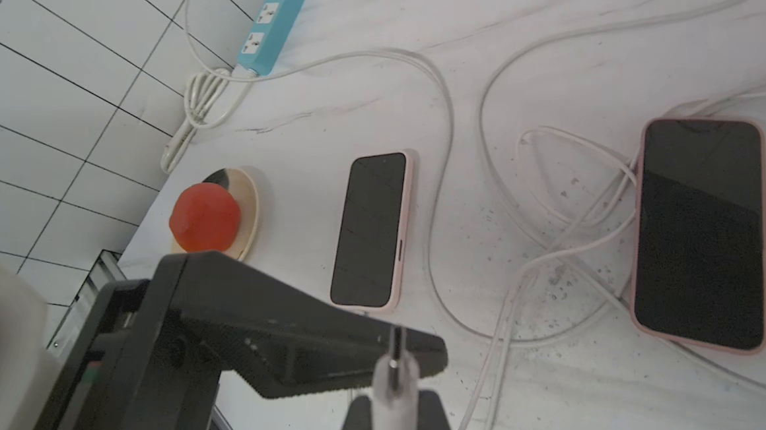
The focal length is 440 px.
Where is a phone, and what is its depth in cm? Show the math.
Pixel: (699, 233)
Opposite edges: (699, 119), (699, 344)
Apparent size = 344 - 119 = 225 px
Real size ≈ 14.8 cm
Distance from the camera = focal length * real size / apparent size = 440 * 14.8 / 225 = 28.9 cm
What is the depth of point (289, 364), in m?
0.137
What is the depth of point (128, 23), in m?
0.612
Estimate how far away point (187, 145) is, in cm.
67.9
